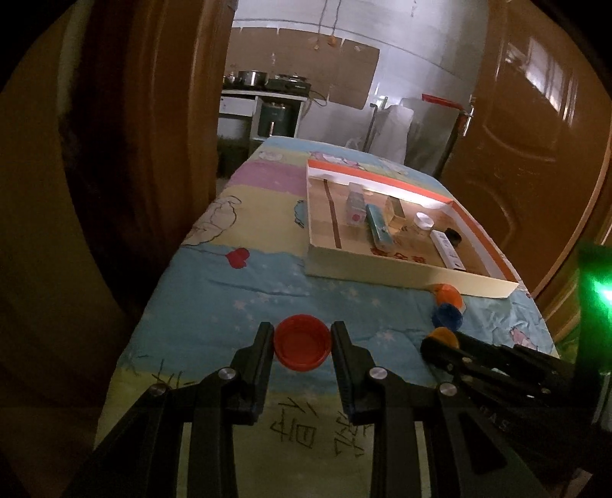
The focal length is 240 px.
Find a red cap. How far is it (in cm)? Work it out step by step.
Location: (302, 339)
Endpoints: (302, 314), (302, 371)
Apparent span = 371 − 314 = 57 px
Actual span ≈ 3.0 cm
Depth = focal length × actual span / apparent span = 240 × 3.0 / 57 = 12.6 cm
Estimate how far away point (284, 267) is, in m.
0.20
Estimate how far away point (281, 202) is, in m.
0.29
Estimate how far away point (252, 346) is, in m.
0.10
